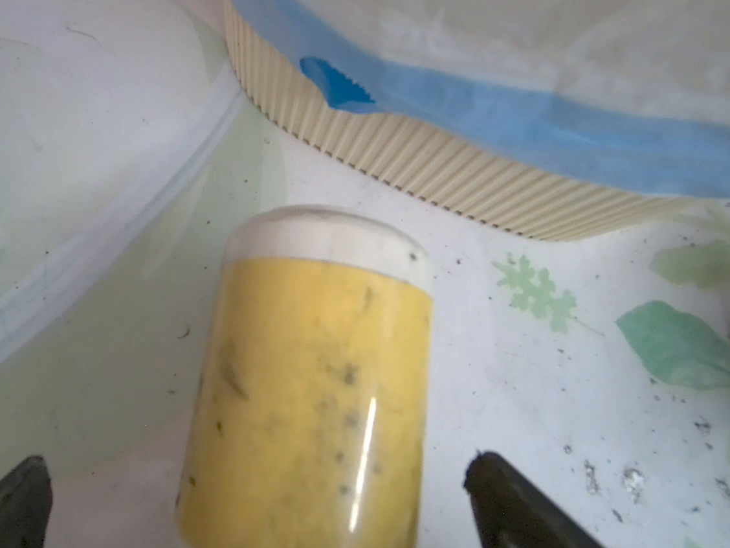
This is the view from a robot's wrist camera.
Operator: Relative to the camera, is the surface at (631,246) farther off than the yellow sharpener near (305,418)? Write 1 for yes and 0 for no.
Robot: 1
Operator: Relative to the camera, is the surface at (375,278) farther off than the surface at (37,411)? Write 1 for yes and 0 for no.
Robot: 0
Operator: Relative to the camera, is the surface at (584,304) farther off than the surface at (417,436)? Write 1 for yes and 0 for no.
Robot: 1
